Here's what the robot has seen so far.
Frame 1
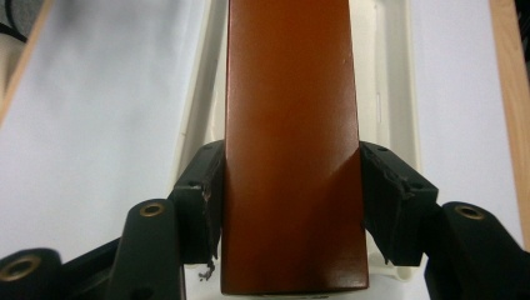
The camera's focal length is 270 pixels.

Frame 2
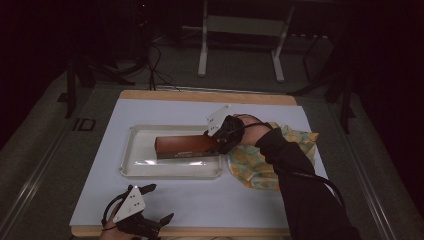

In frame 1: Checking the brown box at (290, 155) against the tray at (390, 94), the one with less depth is the brown box.
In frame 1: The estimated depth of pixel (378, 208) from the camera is 0.078 m.
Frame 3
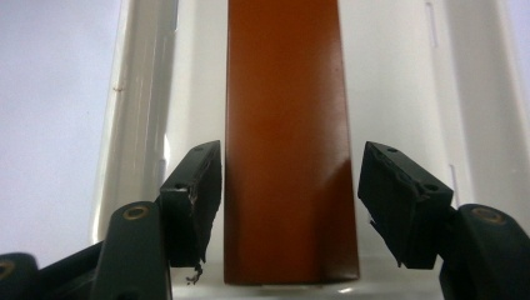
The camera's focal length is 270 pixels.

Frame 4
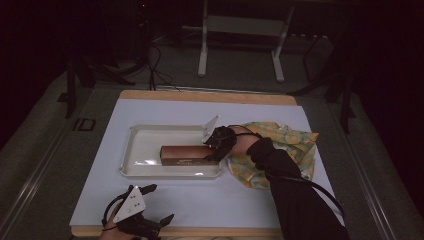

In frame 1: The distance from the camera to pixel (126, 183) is 0.221 m.
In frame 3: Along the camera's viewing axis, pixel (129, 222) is 0.060 m out.
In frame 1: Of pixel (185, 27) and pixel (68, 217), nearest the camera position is pixel (68, 217).
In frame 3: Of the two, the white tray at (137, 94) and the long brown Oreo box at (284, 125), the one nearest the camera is the long brown Oreo box.
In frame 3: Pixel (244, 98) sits 0.090 m from the camera.
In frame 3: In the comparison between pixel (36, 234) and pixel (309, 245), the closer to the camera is pixel (309, 245).
